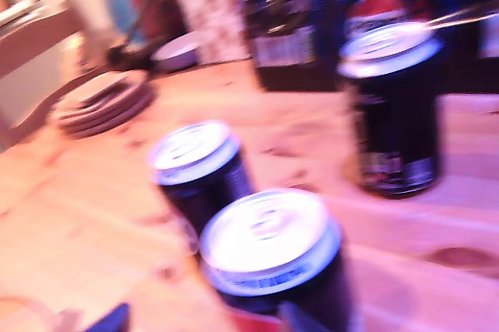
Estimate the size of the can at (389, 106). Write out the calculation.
True span ≈ 12.3 cm
Edge pixels: (389, 25), (389, 195)
Span in pixels = 195 - 25 = 170 px
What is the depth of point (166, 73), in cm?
83.2
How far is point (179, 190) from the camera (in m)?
0.27
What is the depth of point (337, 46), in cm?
48.2
